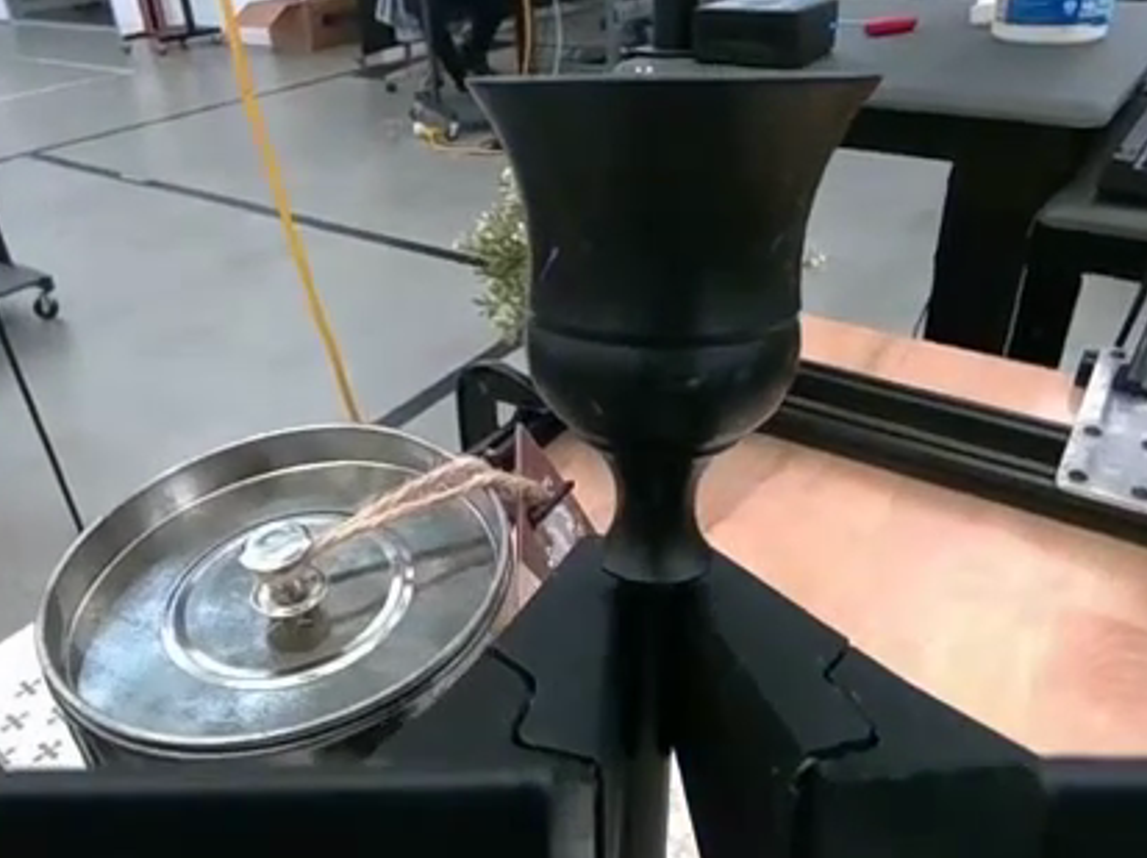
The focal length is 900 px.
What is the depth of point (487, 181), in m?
3.403
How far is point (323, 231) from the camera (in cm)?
304.7
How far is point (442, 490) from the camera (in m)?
0.152
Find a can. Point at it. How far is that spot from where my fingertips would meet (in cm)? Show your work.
Where the fingertips would meet: at (627, 565), depth ≈ 11.0 cm
Can: at (231, 651), depth ≈ 12.8 cm
Ahead = object depth - fingertip depth = 12.8 - 11.0 = 1.8 cm
Right of the fingertips ≈ -5.5 cm
Down from the fingertips ≈ 1.6 cm
Distance = √(ahead² + right² + down²) = √(1.8² + (-5.5)² + 1.6²) = 6.0 cm
